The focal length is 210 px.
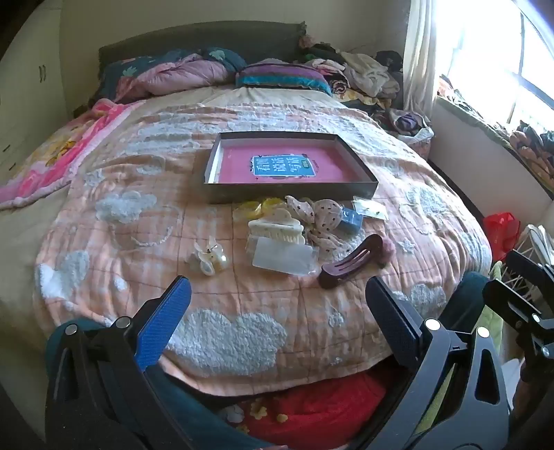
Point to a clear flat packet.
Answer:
(284, 258)

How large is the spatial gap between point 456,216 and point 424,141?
1.27 m

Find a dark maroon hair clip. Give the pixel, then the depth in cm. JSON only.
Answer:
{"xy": [350, 265], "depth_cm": 26.7}

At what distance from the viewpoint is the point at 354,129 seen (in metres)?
0.69

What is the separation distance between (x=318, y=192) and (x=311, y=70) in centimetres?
127.7

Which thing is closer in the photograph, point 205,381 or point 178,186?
point 205,381

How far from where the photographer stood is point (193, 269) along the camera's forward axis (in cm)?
25.6

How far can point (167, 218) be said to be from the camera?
303 mm

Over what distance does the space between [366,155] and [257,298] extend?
44.7cm

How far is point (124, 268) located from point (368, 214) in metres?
0.39

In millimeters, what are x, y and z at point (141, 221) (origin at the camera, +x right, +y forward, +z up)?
(-215, 293, -1)

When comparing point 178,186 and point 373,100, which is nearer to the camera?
point 178,186

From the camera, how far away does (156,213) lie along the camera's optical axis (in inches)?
12.12

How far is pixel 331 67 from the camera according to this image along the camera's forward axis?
1402 mm

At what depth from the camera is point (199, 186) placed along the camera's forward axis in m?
0.37

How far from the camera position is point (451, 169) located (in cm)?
132.6

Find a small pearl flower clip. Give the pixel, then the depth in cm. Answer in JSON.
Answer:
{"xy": [210, 260], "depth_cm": 25.2}

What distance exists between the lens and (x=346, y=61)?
59.47 inches

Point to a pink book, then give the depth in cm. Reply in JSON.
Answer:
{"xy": [284, 166], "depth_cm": 43.0}

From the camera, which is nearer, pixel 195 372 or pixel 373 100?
pixel 195 372

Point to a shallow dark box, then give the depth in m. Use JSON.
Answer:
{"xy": [323, 191], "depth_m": 0.348}

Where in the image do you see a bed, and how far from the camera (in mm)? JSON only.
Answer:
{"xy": [104, 242], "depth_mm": 260}

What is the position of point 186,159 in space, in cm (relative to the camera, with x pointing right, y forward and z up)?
(-20.1, 43.1, 13.6)
